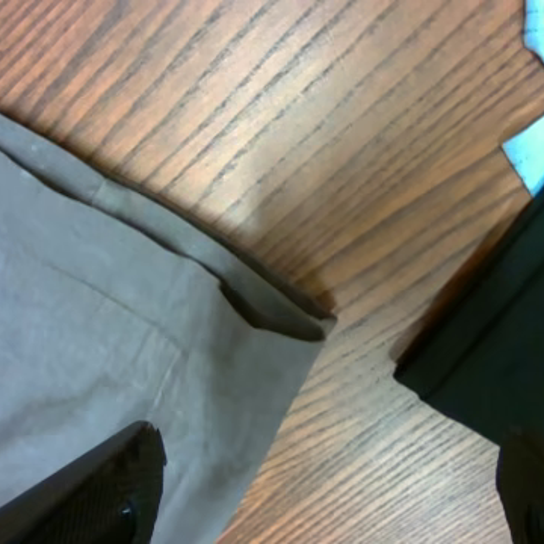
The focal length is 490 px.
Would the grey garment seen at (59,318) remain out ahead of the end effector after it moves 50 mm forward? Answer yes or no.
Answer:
Yes
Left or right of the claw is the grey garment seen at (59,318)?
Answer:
Left
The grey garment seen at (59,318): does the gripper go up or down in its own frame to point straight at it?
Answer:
Down
